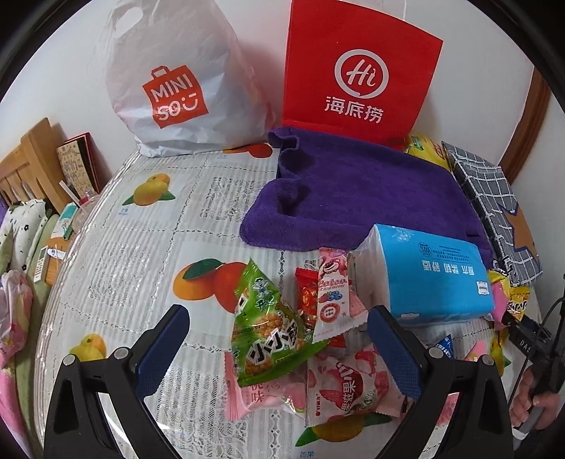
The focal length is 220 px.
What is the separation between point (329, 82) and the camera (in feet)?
0.82

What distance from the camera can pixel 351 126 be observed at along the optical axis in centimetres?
30.4

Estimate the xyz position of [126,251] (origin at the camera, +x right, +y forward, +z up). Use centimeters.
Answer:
(-17.6, 20.6, -0.7)

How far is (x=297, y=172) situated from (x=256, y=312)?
0.22 m

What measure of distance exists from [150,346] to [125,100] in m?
0.36

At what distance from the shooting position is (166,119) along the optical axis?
25.4cm

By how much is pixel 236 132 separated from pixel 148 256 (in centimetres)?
22.4

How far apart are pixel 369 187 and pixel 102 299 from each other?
376mm

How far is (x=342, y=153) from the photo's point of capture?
12.96 inches

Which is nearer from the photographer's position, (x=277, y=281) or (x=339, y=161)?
(x=277, y=281)

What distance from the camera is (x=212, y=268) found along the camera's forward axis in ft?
0.67

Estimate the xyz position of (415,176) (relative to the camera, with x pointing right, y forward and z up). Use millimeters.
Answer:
(250, 327, 127)

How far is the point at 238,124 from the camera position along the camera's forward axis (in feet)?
0.95

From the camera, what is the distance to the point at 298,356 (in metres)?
0.14

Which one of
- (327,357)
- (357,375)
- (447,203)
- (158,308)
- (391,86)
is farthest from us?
(447,203)

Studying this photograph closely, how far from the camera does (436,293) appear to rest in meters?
0.14

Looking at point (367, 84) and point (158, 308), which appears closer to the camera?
point (158, 308)
